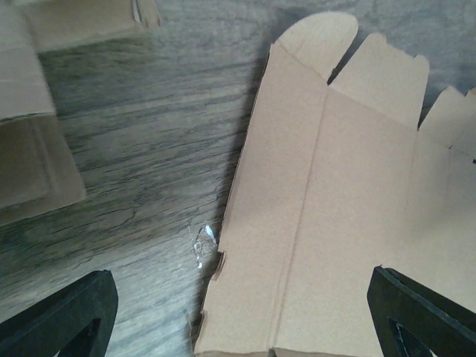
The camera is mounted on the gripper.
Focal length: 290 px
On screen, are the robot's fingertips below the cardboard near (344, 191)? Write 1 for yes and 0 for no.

1

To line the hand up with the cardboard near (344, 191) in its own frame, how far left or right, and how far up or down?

right 7.2 centimetres, down 2.0 centimetres

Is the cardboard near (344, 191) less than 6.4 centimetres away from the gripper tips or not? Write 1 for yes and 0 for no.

0

